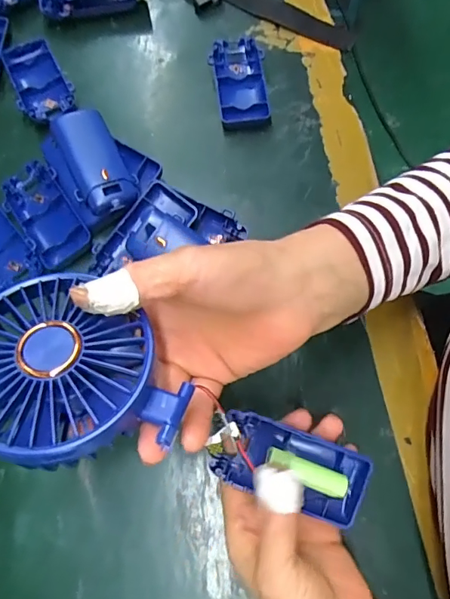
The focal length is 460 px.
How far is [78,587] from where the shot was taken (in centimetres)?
29.7

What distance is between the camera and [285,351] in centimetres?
23.4

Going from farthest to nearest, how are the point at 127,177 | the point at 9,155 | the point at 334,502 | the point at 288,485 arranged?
the point at 9,155
the point at 127,177
the point at 334,502
the point at 288,485

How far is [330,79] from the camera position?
434 mm

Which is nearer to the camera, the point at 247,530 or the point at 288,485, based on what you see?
the point at 288,485

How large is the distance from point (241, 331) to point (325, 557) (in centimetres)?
14.5

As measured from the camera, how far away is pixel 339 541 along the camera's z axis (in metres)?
0.275

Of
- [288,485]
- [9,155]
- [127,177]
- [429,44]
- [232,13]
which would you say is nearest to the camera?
[288,485]

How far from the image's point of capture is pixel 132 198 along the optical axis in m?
0.371

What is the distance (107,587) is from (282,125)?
15.31 inches

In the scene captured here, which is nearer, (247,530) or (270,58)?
(247,530)

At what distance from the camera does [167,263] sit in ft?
0.670

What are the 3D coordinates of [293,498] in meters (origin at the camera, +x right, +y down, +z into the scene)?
(0.032, 0.094, 0.217)

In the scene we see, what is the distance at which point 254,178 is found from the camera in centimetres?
39.5

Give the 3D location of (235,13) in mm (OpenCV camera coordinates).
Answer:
(10, -291, 468)

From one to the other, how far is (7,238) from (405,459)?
346 mm

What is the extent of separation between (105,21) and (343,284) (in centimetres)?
40.5

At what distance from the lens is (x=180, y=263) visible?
0.204m

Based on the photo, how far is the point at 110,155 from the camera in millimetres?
378

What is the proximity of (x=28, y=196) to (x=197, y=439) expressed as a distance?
0.932 ft

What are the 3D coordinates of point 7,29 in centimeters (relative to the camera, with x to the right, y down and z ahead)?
(-21.6, -26.9, 45.7)

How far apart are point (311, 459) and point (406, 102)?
61.31 inches

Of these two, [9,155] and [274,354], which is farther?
[9,155]
